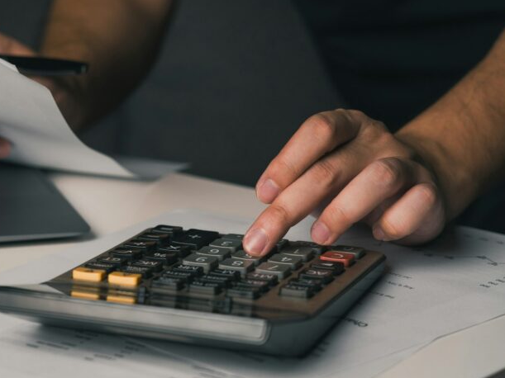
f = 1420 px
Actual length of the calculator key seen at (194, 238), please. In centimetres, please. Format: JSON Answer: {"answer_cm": 2.6}
